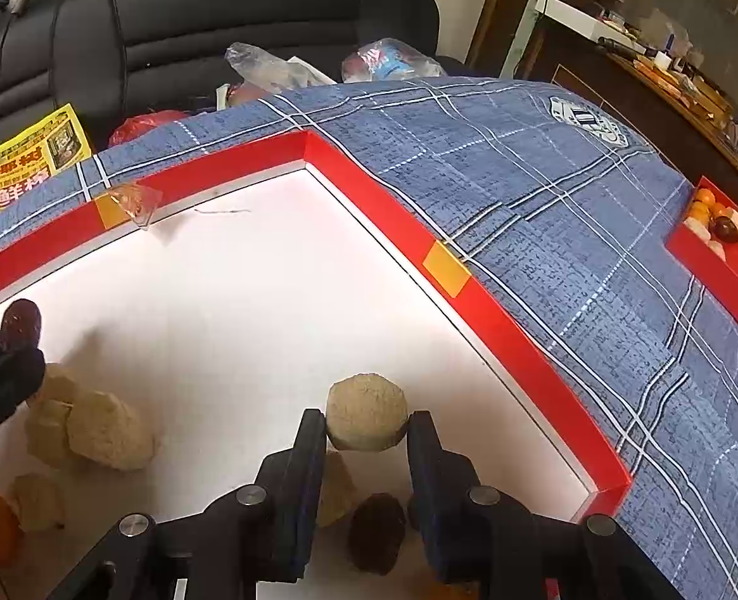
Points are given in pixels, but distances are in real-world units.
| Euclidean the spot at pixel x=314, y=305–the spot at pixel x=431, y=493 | 12 cm. |
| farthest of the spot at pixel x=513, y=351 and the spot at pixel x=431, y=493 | The spot at pixel x=513, y=351. |
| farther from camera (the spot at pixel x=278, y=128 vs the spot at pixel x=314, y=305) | The spot at pixel x=278, y=128. |
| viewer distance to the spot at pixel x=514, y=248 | 23 cm. |
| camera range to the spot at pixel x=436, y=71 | 77 cm. |
